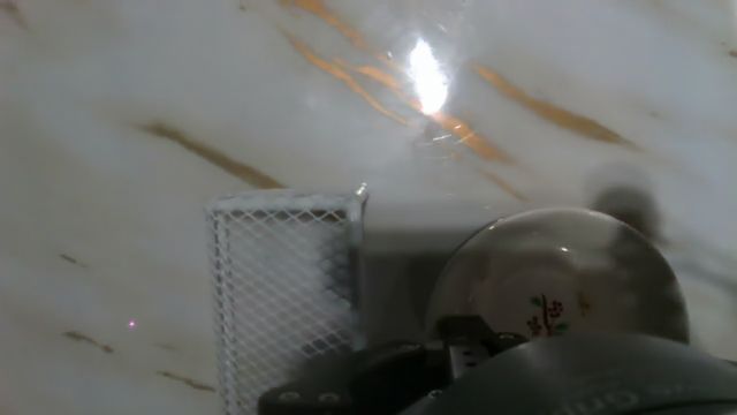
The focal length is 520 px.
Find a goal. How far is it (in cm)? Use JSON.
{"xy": [286, 293], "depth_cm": 22.4}
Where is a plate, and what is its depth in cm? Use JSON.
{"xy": [557, 293], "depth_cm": 20.9}
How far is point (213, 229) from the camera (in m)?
0.22
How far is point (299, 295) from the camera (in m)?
0.23
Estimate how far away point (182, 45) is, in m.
0.22
